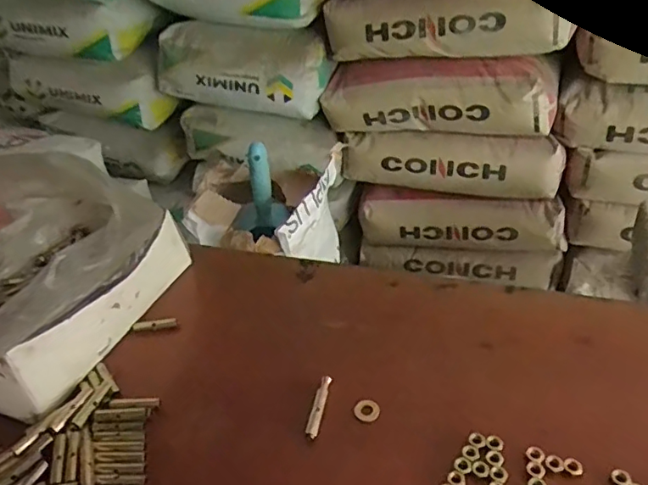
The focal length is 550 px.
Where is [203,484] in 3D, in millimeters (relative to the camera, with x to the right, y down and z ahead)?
(-75, 150, 339)

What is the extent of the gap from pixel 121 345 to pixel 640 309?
40.7 centimetres

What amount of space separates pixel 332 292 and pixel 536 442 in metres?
0.20

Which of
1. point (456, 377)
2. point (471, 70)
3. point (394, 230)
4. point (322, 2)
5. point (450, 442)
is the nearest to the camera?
point (450, 442)

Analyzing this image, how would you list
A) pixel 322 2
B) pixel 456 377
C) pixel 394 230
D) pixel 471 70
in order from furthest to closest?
pixel 394 230, pixel 322 2, pixel 471 70, pixel 456 377

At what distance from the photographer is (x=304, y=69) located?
39.58 inches

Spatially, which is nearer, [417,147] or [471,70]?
[471,70]

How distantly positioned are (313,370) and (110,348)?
6.26 inches

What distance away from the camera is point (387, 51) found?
95.7cm

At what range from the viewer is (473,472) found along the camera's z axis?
1.066ft

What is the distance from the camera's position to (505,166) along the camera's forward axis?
98.4cm

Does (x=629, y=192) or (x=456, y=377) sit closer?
(x=456, y=377)

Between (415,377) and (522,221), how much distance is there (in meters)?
0.73

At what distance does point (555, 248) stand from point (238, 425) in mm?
861

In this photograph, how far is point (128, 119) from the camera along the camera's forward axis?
1.22 m

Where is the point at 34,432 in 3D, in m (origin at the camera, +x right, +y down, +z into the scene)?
(-0.192, 0.125, 0.361)

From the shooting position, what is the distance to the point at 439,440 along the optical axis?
344 millimetres

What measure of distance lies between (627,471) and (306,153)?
870 millimetres

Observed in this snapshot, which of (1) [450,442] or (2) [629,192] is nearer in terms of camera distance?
(1) [450,442]

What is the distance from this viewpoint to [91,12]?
1105 millimetres

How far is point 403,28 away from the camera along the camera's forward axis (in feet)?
3.05

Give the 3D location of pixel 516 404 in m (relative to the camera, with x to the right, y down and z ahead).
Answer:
(0.127, 0.107, 0.361)

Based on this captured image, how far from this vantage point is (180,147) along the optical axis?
124.0cm
